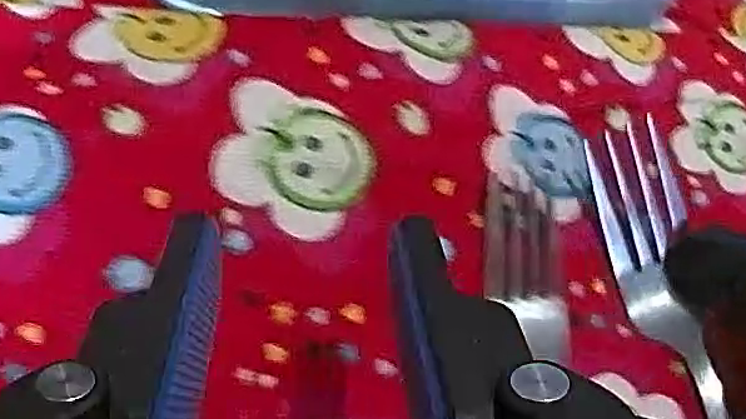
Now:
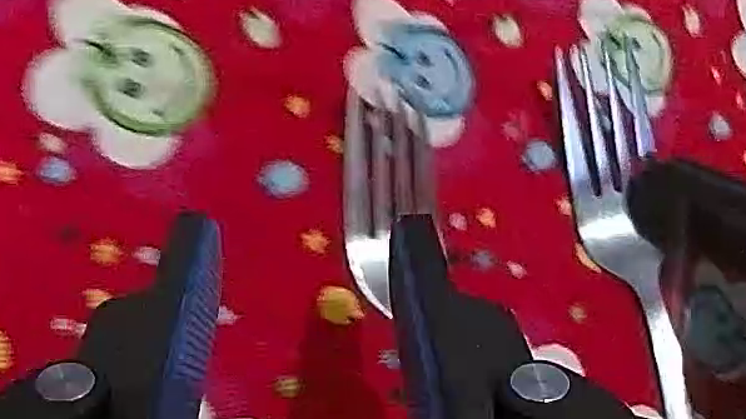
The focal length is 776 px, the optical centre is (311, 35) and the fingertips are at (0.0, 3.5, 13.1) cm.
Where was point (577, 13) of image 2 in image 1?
[678, 100]
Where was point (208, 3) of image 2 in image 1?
[367, 95]
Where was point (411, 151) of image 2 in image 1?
[540, 227]
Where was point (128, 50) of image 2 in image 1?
[301, 136]
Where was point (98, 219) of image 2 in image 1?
[275, 284]
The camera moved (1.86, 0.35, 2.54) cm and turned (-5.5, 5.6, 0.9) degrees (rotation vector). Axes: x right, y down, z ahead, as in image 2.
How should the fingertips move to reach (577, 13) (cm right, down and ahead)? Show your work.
Same point in image 1: (678, 100)
Lens distortion: too large to triangulate
Estimated depth: about 22.4 cm
Right of the camera: about 8.0 cm
Down from the camera: about -0.7 cm
Offset = (right, down, depth) - fingertips = (8.0, -0.7, 22.4) - (0.0, 3.5, 13.1) = (8.0, -4.2, 9.3) cm
Is that point where the fingertips would close? no
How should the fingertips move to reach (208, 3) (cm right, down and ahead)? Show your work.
Same point in image 1: (367, 95)
Lens distortion: small
With the camera's turn undone = (367, 95) rotated by (5.5, -5.6, -0.9) degrees = (291, 20)
Shift in x = 291 - 208 = 83 px
Pixels from centre = 291 - 311 = -20 px
Depth = (focal length * move right - pixels from centre * move ahead) / shift = (776 * 1.86 - (-20) * 2.54) / 83 = (1443.36 - (-50.8)) / 83 = 1494.16 / 83 = 18.0 cm
Right of the camera = (x - centre x) * depth / focal length = (208 - 311) * 18.0 / 776 = -2.4 cm
Down from the camera = (y - centre y) * depth / focal length = (3 - 35) * 18.0 / 776 = -0.7 cm
Offset = (right, down, depth) - fingertips = (-2.4, -0.7, 18.0) - (0.0, 3.5, 13.1) = (-2.4, -4.2, 4.9) cm
Is that point where the fingertips would close? no
